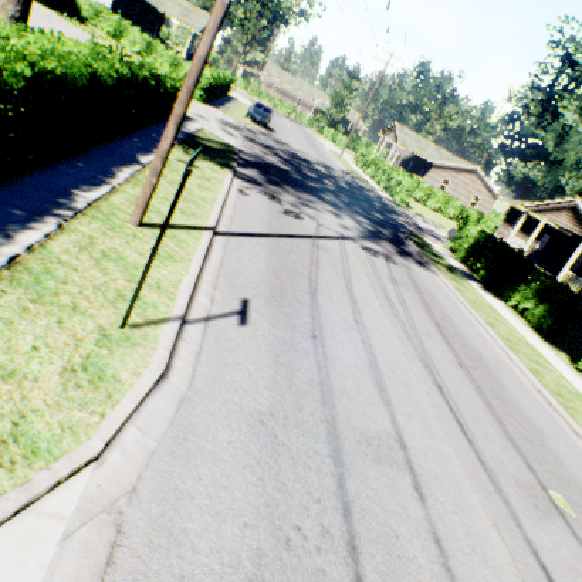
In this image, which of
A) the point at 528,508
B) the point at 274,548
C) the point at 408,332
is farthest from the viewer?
the point at 408,332

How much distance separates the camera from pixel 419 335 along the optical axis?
34.5 feet

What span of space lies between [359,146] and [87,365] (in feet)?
170

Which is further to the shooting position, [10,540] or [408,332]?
[408,332]

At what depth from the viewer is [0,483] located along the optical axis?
3.57 m

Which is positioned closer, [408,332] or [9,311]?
[9,311]

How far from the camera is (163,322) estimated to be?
20.3 feet

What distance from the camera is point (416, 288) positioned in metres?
14.3

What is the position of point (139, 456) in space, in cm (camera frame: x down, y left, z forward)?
(146, 132, 435)

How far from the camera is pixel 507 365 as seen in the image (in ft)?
38.2

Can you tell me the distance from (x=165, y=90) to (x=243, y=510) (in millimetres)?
17763

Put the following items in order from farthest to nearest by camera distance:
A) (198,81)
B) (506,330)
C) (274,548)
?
(506,330)
(198,81)
(274,548)

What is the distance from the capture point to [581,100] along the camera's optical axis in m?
11.7

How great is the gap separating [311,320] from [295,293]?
99cm

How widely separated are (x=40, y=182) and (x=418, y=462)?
7639mm

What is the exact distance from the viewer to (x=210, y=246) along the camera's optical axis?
956cm

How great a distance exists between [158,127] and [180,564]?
53.2ft

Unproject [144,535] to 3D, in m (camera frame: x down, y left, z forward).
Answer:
(1.85, 1.09, 3.74)

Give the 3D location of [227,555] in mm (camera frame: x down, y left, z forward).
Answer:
(2113, 478, 3874)

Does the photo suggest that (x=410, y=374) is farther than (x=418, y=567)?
Yes

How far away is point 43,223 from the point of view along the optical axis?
23.2 feet

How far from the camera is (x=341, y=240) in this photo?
15248 mm

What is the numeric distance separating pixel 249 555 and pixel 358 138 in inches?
3096
